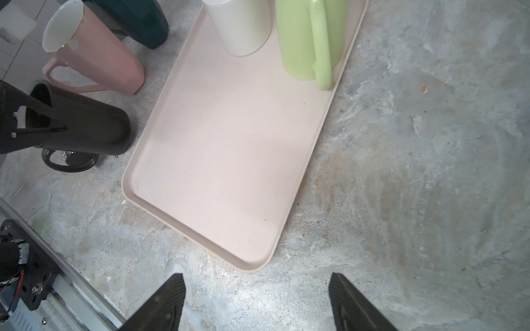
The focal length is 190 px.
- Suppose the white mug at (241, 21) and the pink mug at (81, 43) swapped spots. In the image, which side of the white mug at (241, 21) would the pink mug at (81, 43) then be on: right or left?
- Right.
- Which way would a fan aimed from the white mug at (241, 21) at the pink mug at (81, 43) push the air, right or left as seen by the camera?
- Left.
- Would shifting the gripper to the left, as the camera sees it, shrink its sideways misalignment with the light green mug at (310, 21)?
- No.
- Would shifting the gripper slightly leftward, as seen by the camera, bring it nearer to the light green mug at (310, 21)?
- No.
